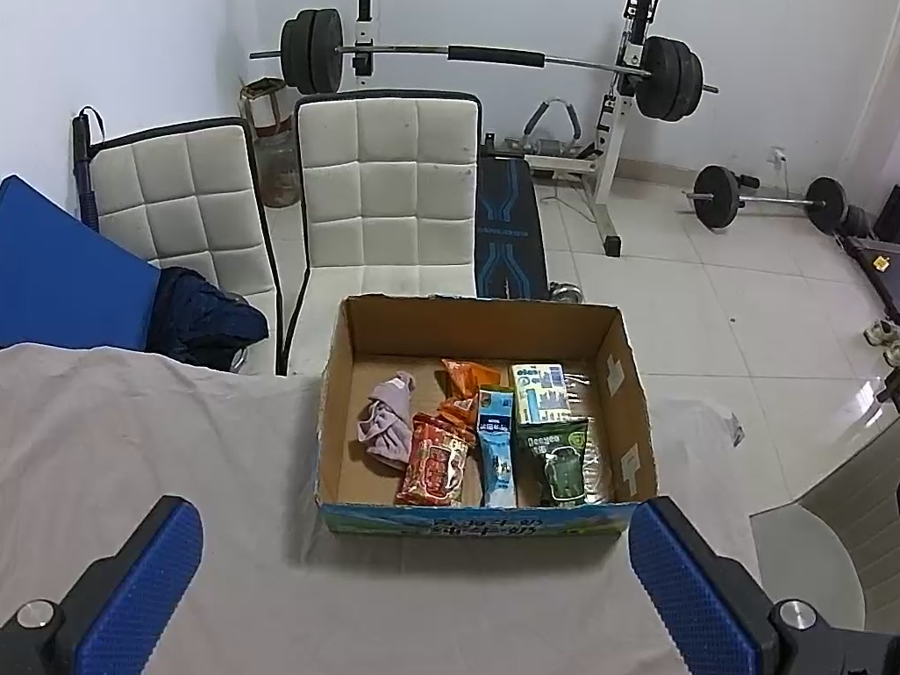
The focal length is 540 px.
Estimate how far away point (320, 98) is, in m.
1.014
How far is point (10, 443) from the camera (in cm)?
57.2
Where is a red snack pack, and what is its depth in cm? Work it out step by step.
Location: (431, 482)
Edges: (409, 458), (465, 471)
Apparent size = √((465 − 409)² + (471 − 458)²) = 57 px
Physical size ≈ 6.2 cm
Distance = focal length × physical size ÷ apparent size = 540 × 6.2 ÷ 57 = 58.7 cm
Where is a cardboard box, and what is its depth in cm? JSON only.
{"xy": [382, 335], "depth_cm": 66.4}
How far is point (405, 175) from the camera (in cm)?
112.2
